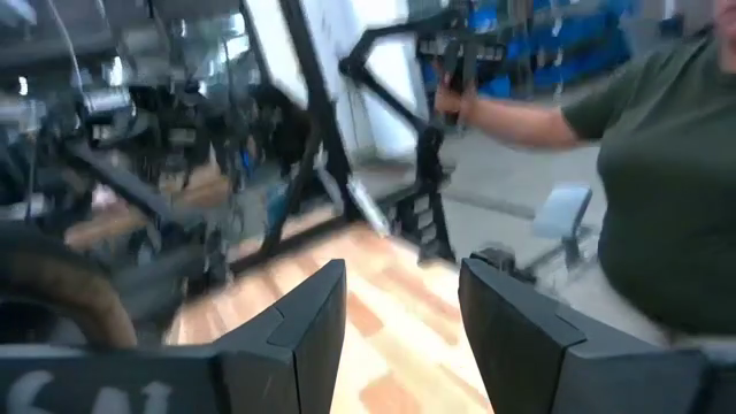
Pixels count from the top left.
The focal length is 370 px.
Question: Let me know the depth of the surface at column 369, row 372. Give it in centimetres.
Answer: 43.9 cm.

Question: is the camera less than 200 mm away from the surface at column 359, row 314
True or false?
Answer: False.

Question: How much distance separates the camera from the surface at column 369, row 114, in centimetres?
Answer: 530.7 cm.

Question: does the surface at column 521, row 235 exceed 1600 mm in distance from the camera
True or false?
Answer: True.

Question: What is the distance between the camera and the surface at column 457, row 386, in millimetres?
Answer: 384 mm.

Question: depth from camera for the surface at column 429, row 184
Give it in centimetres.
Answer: 96.4 cm.

